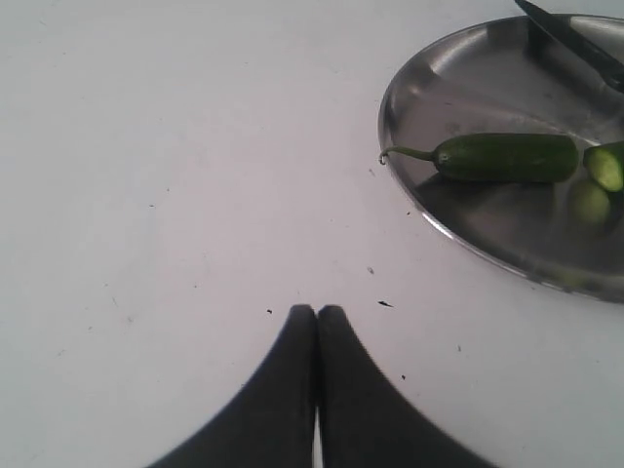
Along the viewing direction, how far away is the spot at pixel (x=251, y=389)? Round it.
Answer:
8 centimetres from the camera.
